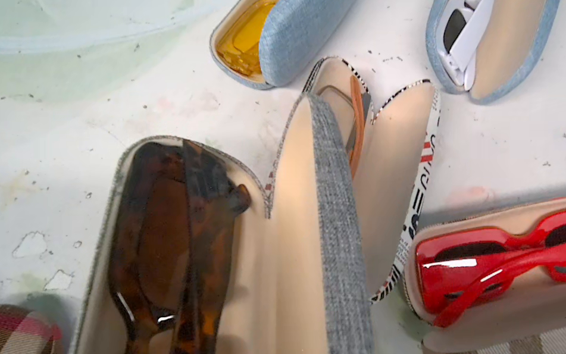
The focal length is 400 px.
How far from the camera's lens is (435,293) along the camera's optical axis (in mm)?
226

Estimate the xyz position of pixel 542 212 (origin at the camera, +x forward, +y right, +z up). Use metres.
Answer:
(0.238, 0.172, -0.021)

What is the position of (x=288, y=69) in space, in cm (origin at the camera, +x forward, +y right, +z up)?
(31.8, 0.8, 7.4)

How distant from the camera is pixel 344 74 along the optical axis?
0.982 feet

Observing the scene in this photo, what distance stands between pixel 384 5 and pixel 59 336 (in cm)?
35.9

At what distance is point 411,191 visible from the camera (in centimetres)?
23.8

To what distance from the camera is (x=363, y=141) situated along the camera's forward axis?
31.4 centimetres

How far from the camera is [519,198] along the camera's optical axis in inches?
10.88

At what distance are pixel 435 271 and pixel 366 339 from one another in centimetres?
15.9

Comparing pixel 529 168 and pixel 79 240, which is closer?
pixel 529 168

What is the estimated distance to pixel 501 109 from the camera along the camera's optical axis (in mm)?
316

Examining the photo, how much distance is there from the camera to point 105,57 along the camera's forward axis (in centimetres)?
39.8

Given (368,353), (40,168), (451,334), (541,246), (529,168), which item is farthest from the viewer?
(40,168)

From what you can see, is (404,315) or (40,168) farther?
(40,168)

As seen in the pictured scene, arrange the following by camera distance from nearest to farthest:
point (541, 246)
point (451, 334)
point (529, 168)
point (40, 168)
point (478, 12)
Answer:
point (451, 334) → point (541, 246) → point (529, 168) → point (478, 12) → point (40, 168)

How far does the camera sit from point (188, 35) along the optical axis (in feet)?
1.309

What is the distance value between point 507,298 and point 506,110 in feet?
0.538

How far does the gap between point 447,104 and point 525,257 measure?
0.148m

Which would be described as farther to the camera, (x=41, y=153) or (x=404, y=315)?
(x=41, y=153)

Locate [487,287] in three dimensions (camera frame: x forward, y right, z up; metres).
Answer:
(0.221, 0.124, -0.062)

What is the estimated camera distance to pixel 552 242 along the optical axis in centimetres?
22.3

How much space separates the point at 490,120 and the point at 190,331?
284 millimetres

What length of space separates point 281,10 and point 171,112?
0.126 m
